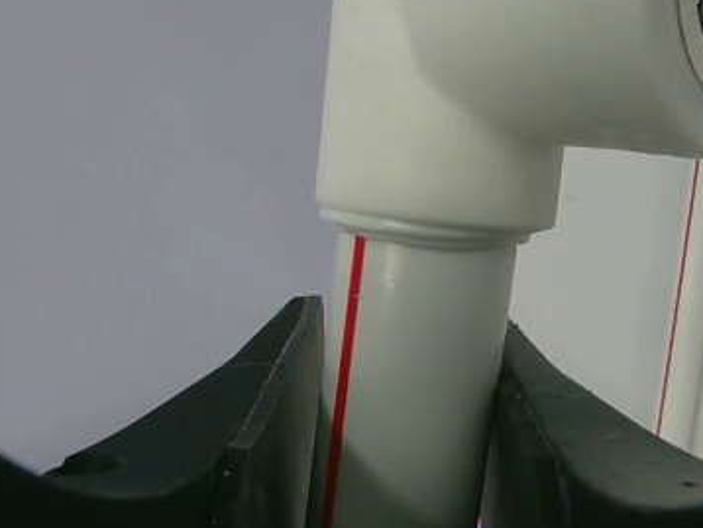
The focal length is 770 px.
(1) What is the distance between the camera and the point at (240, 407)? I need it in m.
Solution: approx. 0.095 m
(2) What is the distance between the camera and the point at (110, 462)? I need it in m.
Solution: approx. 0.077 m
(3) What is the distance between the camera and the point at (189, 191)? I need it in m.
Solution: approx. 0.545 m
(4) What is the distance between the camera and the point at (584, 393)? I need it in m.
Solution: approx. 0.098 m
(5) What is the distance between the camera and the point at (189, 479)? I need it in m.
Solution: approx. 0.066 m
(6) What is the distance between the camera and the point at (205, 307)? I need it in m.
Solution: approx. 0.592 m
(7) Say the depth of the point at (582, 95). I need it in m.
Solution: approx. 0.089 m
